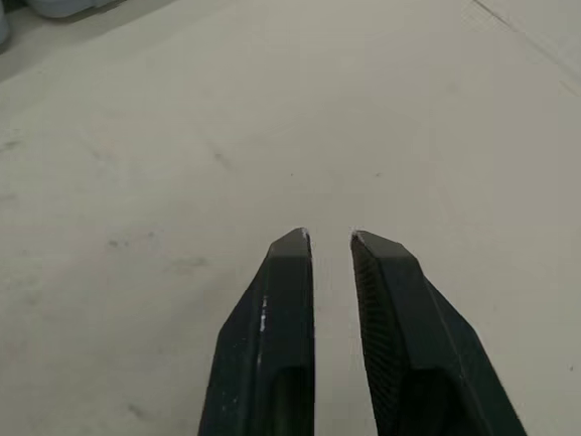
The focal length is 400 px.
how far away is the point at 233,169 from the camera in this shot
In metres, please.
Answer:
Maybe 0.172 metres.
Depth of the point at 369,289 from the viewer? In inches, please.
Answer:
3.1 inches or so.
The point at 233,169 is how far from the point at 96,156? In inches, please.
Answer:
Straight line: 2.2 inches.
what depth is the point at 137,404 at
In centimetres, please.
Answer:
12.6 centimetres.
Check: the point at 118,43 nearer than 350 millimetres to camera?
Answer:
yes
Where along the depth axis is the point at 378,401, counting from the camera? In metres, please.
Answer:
Around 0.072 metres.
